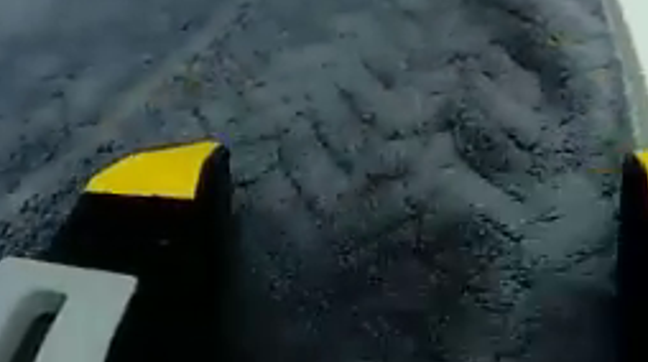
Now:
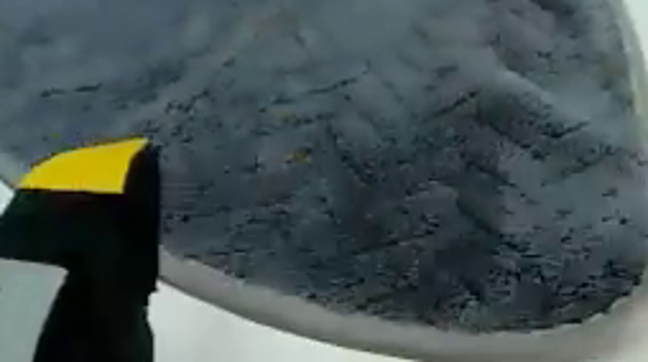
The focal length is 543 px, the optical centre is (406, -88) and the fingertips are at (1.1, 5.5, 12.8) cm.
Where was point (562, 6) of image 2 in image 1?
[553, 68]
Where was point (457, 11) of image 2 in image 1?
[424, 65]
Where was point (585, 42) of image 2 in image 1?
[583, 122]
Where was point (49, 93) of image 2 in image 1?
out of view
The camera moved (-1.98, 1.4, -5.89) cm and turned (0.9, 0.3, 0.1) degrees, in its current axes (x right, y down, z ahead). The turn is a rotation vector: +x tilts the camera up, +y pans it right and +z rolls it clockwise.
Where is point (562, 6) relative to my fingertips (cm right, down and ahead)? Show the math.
In image 1: (553, 68)
Lens distortion: small
Without the rotation = (553, 68) rotated by (-0.9, -0.3, -0.1) degrees = (551, 77)
Disparity in y = 77 − 6 = 71 px
Pixels from centre = 77 − (-88) = 165 px
Depth = (focal length × move down − pixels from centre × move ahead) / disparity = (543 × 1.4 − 165 × (-5.89)) / 71 = (760.2 − (-971.85)) / 71 = 1732.05 / 71 = 24.4 cm
Right of the camera ≈ 7.3 cm
Down from the camera ≈ 4.4 cm
Offset = (right, down, depth) − fingertips = (7.3, 4.4, 24.4) − (1.1, 5.5, 12.8) = (6.2, -1.1, 11.6) cm
Between the fingers? no
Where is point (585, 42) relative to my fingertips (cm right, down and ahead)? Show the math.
In image 1: (583, 122)
Lens distortion: too large to triangulate
Depth by eye ≈ 21.2 cm
Right of the camera ≈ 7.4 cm
Down from the camera ≈ 5.4 cm
Offset = (right, down, depth) − fingertips = (7.4, 5.4, 21.2) − (1.1, 5.5, 12.8) = (6.3, -0.1, 8.4) cm
Between the fingers? no
